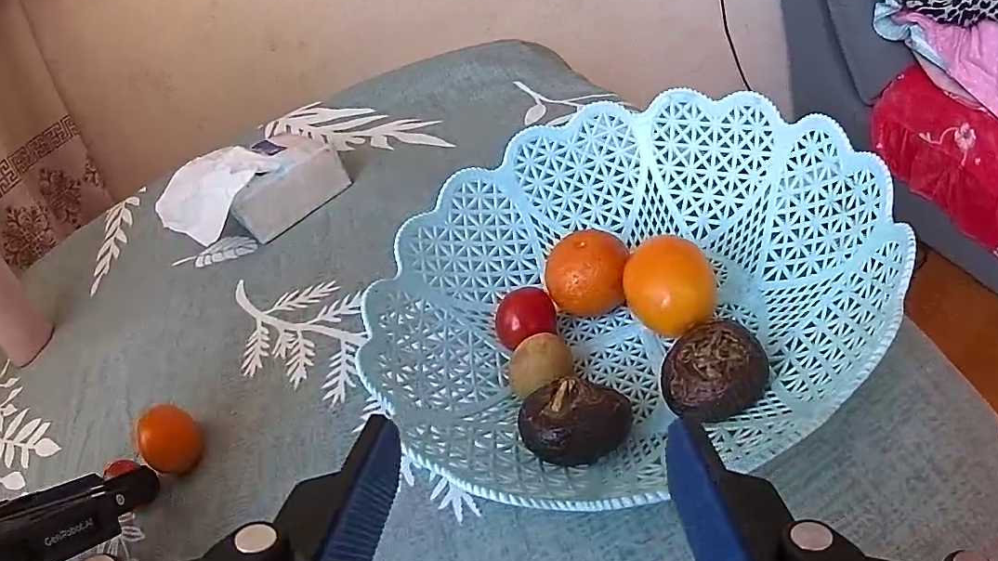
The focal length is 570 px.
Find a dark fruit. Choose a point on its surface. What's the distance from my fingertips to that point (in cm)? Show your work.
Where the fingertips would meet: at (532, 442), depth: about 12.9 cm
Dark fruit: at (572, 423), depth: about 18.8 cm
Ahead = object depth - fingertip depth = 18.8 - 12.9 = 5.9 cm
Right of the fingertips: about 1.4 cm
Down from the fingertips: about 1.0 cm
Distance = sqrt(ahead^2 + right^2 + down^2) = sqrt(5.9^2 + 1.4^2 + 1.0^2) = 6.1 cm
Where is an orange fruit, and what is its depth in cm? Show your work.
Position in the image: (665, 280)
Edges: (630, 307), (707, 262)
Size in pixels = sqrt((707 - 630)^2 + (307 - 262)^2) = 89 px
Physical size: about 3.6 cm
Depth = focal length * physical size / size in pixels = 570 * 3.6 / 89 = 23.1 cm
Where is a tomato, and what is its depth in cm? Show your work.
Position in the image: (526, 314)
Edges: (495, 327), (553, 303)
Size in pixels = sqrt((553 - 495)^2 + (327 - 303)^2) = 63 px
Physical size: about 2.7 cm
Depth = focal length * physical size / size in pixels = 570 * 2.7 / 63 = 24.4 cm
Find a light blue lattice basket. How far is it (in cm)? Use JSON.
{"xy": [790, 214], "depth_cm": 23.4}
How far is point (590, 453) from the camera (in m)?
0.188
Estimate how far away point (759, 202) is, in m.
0.250
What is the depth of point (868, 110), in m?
1.200
